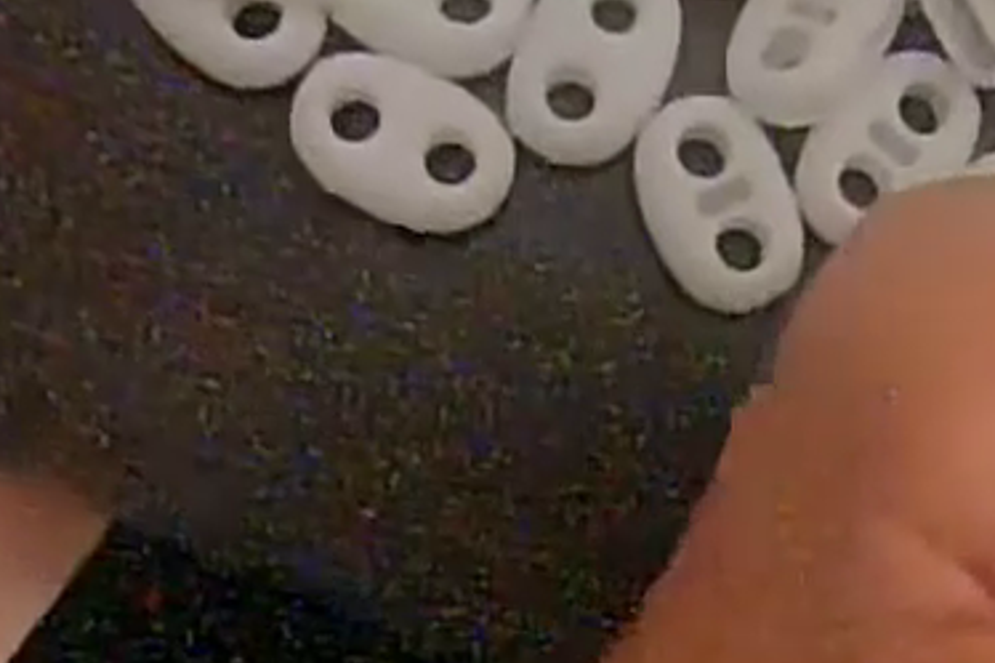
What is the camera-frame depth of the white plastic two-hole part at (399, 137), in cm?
17.5
